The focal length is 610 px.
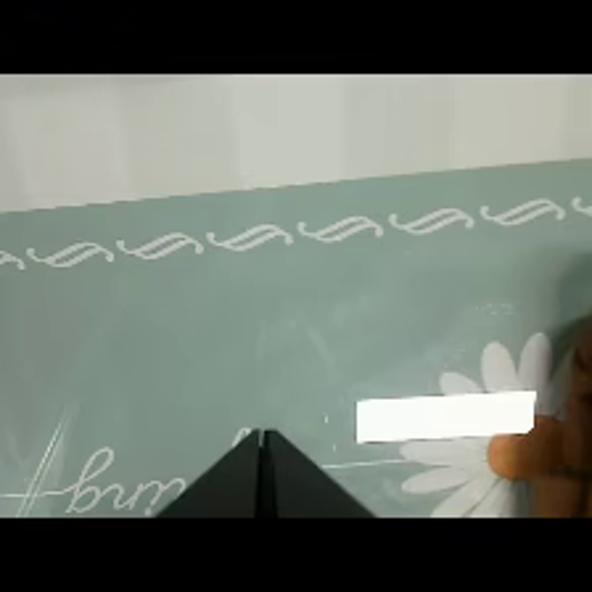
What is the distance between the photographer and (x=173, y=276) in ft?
0.859

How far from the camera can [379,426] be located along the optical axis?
29.8 centimetres

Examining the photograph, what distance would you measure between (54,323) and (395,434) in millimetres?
171

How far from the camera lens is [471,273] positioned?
0.874 ft

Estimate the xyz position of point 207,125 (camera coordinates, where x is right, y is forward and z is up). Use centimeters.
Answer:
(-1.9, 23.4, 7.9)

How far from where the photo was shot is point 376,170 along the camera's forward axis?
24.5cm

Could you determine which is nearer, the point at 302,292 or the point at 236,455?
the point at 236,455

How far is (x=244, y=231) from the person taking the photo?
0.254 m

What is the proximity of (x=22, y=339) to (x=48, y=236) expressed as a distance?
5.2 centimetres

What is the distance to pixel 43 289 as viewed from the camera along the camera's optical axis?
0.262 meters

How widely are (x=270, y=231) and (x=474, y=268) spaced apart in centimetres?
9.1

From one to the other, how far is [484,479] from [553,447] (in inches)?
1.39

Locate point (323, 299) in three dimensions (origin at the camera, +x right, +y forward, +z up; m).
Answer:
(0.030, 0.269, 0.013)

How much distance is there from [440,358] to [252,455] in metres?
0.146

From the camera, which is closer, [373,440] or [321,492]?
[321,492]

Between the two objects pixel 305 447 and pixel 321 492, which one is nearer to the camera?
pixel 321 492

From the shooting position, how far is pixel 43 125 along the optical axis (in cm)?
23.2

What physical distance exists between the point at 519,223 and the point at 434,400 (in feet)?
0.298

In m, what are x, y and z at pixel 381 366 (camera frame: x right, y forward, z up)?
(0.059, 0.285, -0.017)

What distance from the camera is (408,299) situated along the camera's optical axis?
0.271m

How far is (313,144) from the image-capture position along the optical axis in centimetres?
23.9
